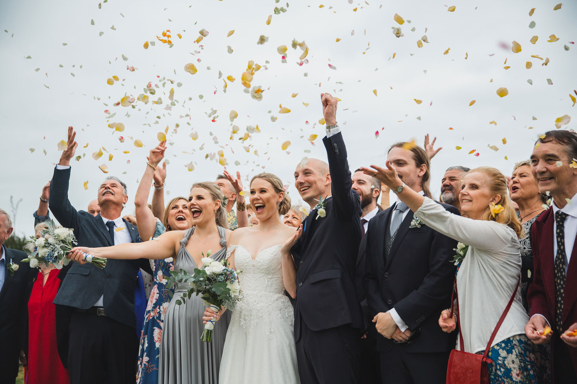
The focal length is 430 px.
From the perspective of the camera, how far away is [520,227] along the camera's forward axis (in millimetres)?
3787

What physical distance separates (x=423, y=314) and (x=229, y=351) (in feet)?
6.92

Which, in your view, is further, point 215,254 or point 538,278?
point 215,254

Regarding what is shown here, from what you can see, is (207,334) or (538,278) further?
(207,334)

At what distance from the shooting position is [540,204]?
15.4ft

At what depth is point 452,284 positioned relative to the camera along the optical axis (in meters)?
3.79

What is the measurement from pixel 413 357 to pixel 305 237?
1561 millimetres

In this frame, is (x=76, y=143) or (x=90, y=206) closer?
(x=76, y=143)

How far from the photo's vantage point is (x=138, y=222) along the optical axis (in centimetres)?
573

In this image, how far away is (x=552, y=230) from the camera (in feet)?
11.0

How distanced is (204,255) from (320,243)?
163cm

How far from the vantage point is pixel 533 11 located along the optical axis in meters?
4.42

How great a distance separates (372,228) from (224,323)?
2073 millimetres

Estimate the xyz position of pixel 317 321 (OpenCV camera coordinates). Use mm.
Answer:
(265, 1193, 3988)

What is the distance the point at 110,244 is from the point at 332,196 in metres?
3.42

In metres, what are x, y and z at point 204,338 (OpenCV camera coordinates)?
(-0.88, 1.53, 4.53)

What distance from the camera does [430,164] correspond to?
185 inches

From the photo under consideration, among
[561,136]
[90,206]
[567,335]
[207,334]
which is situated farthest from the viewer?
[90,206]

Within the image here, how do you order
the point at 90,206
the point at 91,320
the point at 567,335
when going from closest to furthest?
the point at 567,335 < the point at 91,320 < the point at 90,206

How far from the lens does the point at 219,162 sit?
646cm

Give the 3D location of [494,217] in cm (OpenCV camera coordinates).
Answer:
(179, 22, 375)

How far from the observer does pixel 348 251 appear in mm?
4348

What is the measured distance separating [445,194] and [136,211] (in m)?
4.34
